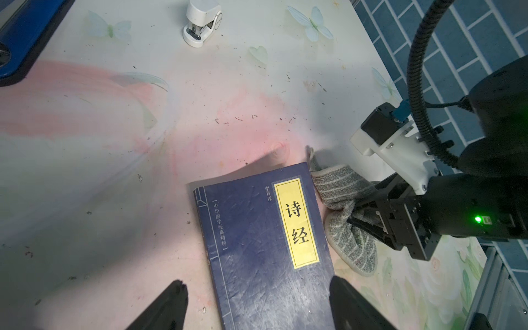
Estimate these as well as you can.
fingertips → the book near [268, 255]: 103mm
fingertips → the grey striped cloth near [341, 187]: 191mm
